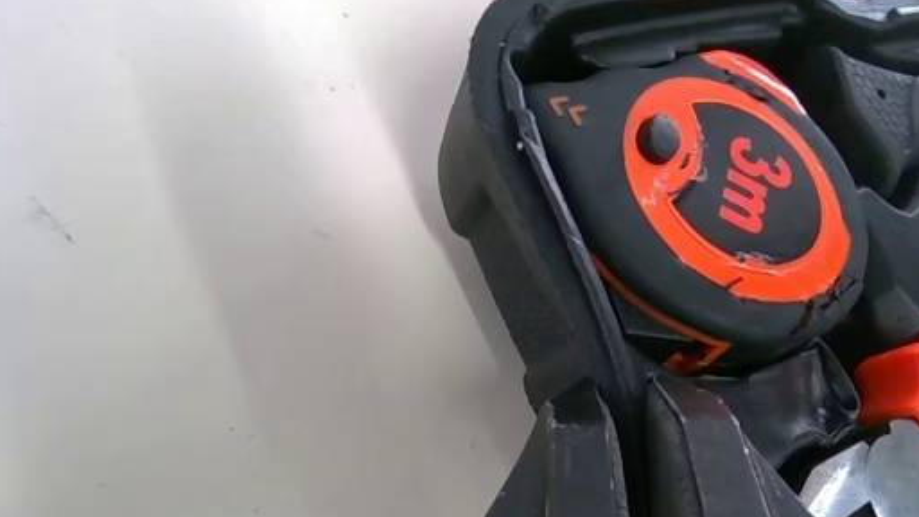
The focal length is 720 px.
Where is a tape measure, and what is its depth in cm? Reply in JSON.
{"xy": [713, 201], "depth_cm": 11.0}
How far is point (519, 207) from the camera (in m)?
0.096
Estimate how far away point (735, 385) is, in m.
0.114
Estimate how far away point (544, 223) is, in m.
0.097
